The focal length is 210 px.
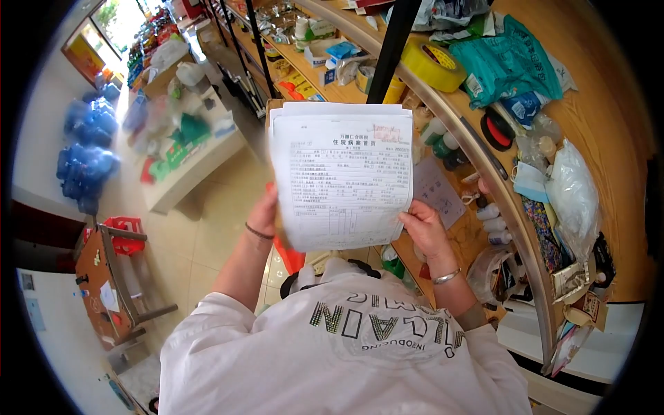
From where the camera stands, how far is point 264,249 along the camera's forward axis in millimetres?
380

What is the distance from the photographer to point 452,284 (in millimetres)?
322

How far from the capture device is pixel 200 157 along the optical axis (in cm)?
106.9

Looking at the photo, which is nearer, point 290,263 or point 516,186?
point 516,186

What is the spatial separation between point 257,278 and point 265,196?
15.2cm

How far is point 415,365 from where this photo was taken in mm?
171

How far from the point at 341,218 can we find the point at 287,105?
0.679ft

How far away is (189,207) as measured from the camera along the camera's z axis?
1709mm

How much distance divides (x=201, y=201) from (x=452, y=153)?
6.545 feet

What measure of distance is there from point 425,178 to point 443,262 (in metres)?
0.449

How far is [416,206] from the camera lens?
354mm

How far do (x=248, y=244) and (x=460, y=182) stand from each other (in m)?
0.765

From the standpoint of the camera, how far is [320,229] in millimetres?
387

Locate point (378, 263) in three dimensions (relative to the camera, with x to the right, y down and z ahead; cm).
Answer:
(32.5, 42.3, 158.9)

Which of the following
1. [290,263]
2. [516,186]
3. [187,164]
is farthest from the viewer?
[187,164]

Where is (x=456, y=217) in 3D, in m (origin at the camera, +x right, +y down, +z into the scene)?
(0.448, 0.032, 0.707)

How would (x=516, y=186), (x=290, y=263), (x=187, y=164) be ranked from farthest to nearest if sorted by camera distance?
(x=187, y=164) > (x=290, y=263) > (x=516, y=186)

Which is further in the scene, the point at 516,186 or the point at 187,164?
the point at 187,164

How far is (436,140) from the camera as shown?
68.1 cm

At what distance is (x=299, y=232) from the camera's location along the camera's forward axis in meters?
0.391

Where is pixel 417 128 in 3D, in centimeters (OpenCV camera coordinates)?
(31.7, -31.6, 75.0)

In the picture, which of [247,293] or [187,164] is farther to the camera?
[187,164]

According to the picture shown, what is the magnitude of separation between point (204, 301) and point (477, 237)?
2.937 feet
